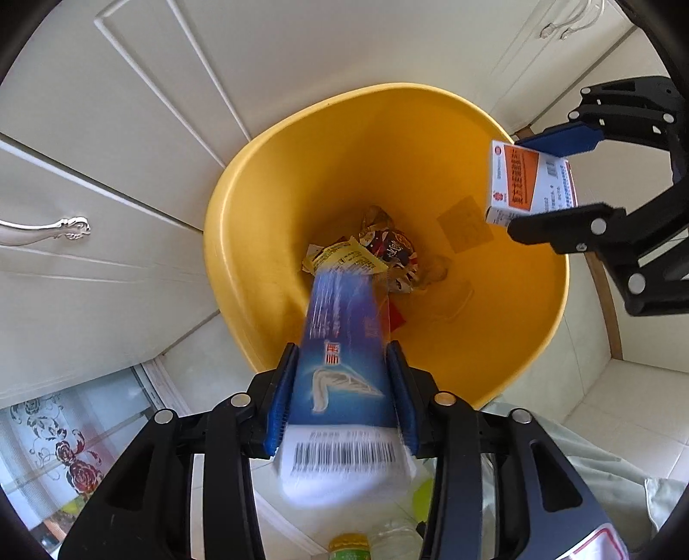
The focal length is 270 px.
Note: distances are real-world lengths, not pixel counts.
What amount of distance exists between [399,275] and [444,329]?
3.09 inches

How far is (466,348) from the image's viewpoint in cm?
19.8

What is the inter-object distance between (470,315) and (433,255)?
0.106 meters

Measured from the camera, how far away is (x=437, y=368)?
0.201 meters

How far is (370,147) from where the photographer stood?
0.673 ft

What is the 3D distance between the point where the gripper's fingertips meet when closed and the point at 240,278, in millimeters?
69

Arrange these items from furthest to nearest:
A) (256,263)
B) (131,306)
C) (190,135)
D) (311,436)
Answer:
1. (131,306)
2. (256,263)
3. (190,135)
4. (311,436)

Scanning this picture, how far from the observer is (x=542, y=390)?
61.0cm

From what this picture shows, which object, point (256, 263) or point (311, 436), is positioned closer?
point (311, 436)

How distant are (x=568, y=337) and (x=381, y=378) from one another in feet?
2.944

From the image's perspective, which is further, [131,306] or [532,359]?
[131,306]

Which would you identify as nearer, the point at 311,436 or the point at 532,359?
the point at 311,436

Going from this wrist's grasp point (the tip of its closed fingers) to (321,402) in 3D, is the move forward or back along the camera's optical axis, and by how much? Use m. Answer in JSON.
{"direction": "back", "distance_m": 0.044}

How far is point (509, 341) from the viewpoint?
0.159m

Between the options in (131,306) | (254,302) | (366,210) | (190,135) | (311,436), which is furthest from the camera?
(366,210)

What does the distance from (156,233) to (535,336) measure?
0.282m

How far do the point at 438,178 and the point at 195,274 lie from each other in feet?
0.959

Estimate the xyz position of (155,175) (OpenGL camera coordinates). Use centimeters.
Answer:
(-10.8, 6.2, -11.5)

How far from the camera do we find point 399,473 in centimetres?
6.6

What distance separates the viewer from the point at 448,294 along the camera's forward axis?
298 mm

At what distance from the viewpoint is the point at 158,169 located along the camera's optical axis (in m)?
0.114

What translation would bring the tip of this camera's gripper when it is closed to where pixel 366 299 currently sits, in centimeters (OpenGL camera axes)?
(1.3, 2.6, -1.3)

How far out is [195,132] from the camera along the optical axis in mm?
108

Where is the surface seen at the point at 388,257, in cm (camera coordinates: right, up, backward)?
(5.0, 2.9, -29.2)

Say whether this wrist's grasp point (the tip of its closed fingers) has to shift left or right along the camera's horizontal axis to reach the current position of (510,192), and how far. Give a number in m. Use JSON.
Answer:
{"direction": "right", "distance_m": 0.077}

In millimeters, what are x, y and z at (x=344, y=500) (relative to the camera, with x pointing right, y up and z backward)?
(0, -68, -62)

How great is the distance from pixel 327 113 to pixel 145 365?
742 millimetres
